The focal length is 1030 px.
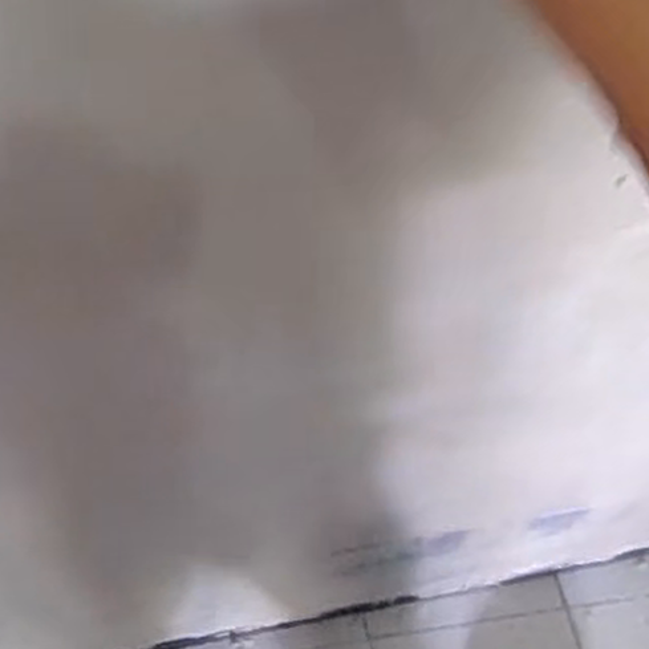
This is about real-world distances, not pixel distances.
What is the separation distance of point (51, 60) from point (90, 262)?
0.17 metres

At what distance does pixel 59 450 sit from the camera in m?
0.83

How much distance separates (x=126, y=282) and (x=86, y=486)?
347 mm

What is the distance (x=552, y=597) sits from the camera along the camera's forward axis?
159.6cm

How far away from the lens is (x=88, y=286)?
0.62m

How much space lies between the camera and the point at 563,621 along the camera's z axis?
5.181 ft

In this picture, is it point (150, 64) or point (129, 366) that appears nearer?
point (150, 64)

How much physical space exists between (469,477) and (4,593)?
1.773 feet

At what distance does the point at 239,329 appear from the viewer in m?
0.68

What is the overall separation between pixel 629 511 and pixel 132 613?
2.120 feet

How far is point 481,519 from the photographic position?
1.28 metres

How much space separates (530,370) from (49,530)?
0.49 m

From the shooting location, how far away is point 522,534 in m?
1.37

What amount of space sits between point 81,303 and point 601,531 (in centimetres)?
95.6

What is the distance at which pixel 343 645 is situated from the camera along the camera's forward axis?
1.51 m

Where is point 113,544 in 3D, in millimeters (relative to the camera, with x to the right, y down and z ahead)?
(-226, 237, 1076)

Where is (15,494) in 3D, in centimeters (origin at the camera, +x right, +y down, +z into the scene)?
(-27.1, 14.9, 87.0)

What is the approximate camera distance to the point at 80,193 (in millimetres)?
538

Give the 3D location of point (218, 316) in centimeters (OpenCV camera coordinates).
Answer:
(-6.9, -0.5, 66.0)
